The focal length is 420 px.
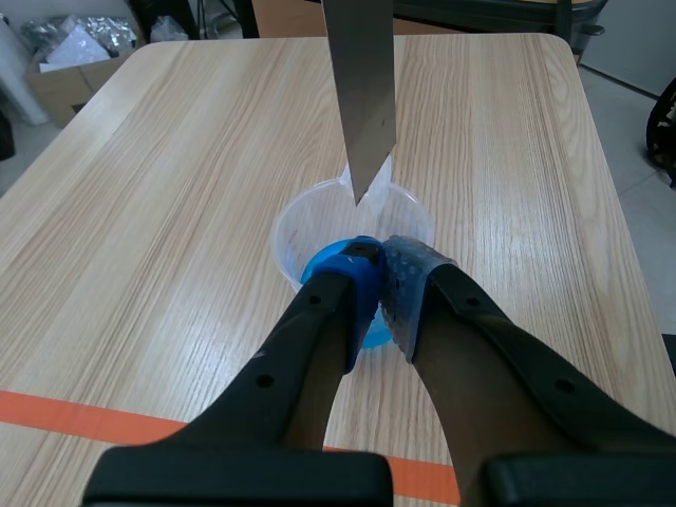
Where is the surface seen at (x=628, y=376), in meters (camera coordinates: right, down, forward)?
(0.182, 0.073, 0.261)

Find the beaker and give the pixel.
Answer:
[305, 218]

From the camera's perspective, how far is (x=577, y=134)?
0.410 m

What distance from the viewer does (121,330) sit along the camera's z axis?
0.318m

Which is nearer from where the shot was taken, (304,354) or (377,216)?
(304,354)

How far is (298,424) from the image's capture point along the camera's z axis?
6.7 centimetres

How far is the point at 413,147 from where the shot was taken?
42.1cm

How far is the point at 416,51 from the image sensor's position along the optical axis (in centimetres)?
54.3

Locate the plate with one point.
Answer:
[361, 85]

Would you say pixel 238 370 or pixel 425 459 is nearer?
pixel 425 459

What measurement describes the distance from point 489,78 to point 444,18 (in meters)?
0.237

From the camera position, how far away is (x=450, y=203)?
1.206 feet

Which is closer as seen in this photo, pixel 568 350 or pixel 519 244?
pixel 568 350

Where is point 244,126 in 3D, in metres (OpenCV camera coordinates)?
(-0.111, -0.154, 0.473)

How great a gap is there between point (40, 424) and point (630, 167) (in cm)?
166.3

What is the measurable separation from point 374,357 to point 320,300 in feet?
0.663

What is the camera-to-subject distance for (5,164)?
183.9cm

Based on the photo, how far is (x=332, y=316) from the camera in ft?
0.285

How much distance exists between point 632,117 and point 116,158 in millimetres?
1762
